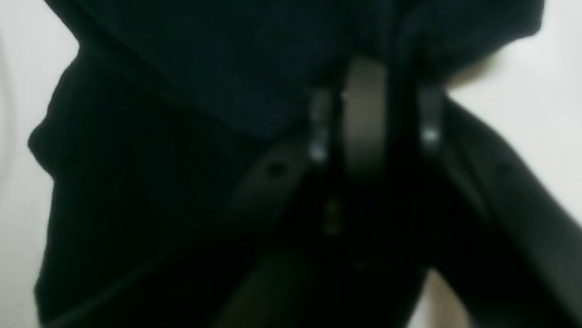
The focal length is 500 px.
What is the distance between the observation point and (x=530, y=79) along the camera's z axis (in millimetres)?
138

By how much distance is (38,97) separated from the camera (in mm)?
272

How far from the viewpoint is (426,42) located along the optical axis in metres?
0.123

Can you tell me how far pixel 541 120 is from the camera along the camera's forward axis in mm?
137

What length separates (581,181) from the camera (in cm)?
13.2

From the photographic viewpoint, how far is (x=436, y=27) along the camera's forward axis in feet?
0.402

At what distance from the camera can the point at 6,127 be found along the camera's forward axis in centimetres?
29.1

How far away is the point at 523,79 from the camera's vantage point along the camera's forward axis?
0.455ft
